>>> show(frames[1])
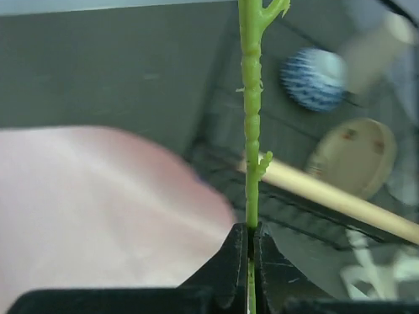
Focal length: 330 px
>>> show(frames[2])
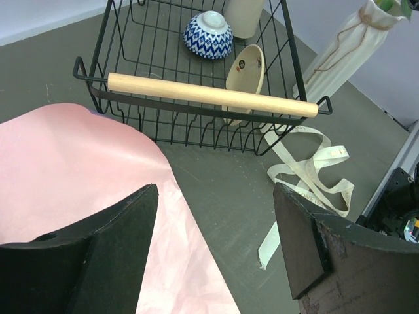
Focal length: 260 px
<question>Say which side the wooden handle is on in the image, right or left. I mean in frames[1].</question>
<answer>right</answer>
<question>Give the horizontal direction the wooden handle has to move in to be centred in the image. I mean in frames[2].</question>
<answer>right</answer>
